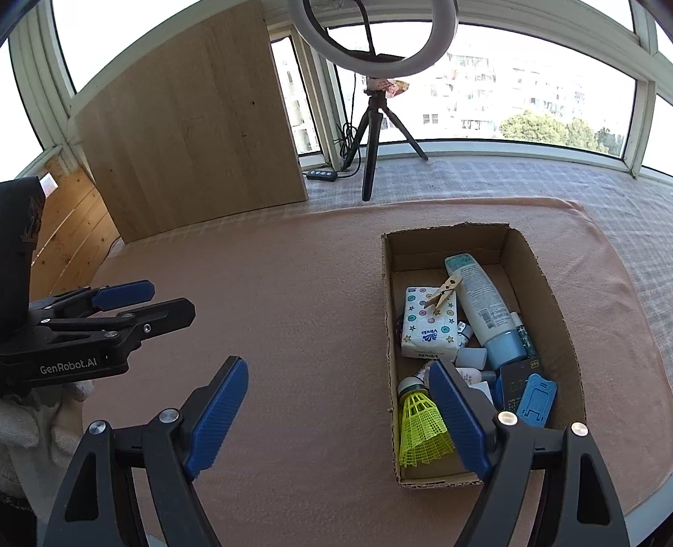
the salmon-pink blanket at (291, 289) camera range	37 cm
farther from lens, the wooden clothespin at (443, 291) or the pale wooden panel at (193, 123)	the pale wooden panel
farthest of the open brown cardboard box at (539, 296) and the spot at (187, 317)	the open brown cardboard box at (539, 296)
sensor-to-black tripod at (372, 155) distance	44 cm
the spot at (195, 289) behind the bright blue plastic phone stand at (535, 399) (depth)	23 cm
the black tripod at (372, 155) to the pale wooden panel at (193, 123) straight line	34 cm
